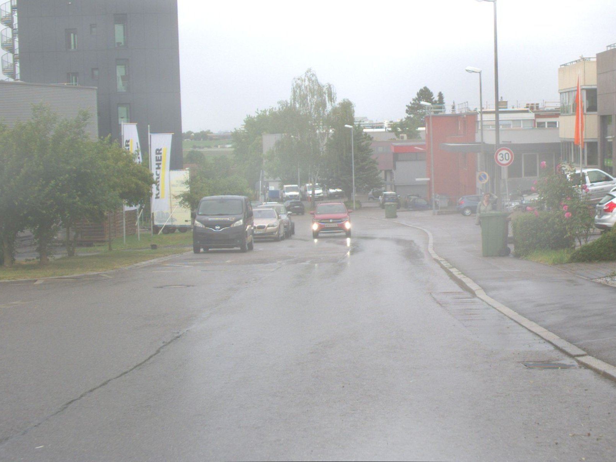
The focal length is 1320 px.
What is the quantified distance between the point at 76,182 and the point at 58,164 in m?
0.58

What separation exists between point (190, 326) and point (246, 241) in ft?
83.6

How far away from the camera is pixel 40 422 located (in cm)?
919

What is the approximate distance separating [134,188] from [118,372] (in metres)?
25.5

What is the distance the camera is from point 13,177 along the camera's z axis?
1201 inches

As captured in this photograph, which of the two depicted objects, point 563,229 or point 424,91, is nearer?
point 563,229

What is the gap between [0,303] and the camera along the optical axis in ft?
67.9

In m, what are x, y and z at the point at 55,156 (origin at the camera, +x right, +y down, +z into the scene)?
(-5.91, -1.74, 31.01)

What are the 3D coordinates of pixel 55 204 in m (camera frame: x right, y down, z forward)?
(-5.85, -0.62, 30.69)

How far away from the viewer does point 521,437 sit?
8374 mm

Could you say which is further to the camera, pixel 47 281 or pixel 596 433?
pixel 47 281

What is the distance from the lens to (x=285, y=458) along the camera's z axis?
7.97 metres

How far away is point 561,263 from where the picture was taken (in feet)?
85.4

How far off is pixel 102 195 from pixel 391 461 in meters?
24.3

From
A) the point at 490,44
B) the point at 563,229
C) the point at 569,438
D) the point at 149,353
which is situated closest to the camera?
the point at 569,438

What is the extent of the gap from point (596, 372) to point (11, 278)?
728 inches

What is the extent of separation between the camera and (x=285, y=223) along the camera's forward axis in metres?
55.9

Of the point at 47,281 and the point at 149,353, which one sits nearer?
the point at 149,353

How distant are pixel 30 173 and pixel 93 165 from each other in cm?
144

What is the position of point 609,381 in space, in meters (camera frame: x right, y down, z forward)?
(2.50, 1.24, 10.91)

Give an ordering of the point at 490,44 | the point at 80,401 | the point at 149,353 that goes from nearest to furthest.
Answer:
1. the point at 80,401
2. the point at 149,353
3. the point at 490,44

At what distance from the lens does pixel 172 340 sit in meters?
14.7

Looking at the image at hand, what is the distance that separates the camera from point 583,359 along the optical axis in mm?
12182
